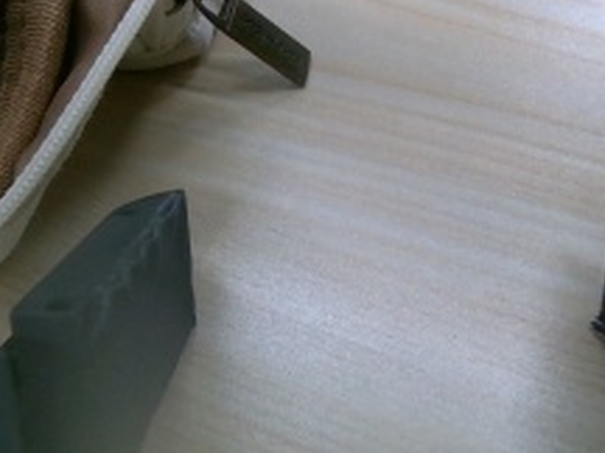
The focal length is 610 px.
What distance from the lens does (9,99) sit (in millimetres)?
96

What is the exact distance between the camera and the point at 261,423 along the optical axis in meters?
0.109

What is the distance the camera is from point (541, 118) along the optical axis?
13.0 cm

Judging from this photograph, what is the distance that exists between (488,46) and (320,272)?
69mm

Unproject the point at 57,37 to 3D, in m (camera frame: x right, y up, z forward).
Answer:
(-0.037, 0.029, 0.093)

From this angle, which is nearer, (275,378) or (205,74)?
(275,378)

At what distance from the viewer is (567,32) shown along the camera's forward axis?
14.0cm

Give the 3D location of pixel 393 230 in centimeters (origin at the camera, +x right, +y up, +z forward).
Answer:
(1.8, -0.1, 12.2)

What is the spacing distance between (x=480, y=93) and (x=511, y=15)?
0.084 feet

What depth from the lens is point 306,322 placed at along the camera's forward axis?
115mm

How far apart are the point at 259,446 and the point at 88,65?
0.227 feet

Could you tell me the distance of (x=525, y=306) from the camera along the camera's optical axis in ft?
0.374

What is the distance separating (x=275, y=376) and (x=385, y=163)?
49mm

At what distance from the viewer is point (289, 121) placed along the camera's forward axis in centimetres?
13.4

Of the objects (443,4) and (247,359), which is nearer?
(247,359)

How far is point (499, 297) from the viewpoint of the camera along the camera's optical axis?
11.5cm

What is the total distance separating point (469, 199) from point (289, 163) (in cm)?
3.8

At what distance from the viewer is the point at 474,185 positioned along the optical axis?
0.411 ft

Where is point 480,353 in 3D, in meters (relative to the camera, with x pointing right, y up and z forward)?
(0.033, -0.023, 0.111)

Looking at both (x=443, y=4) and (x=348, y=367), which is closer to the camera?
(x=348, y=367)
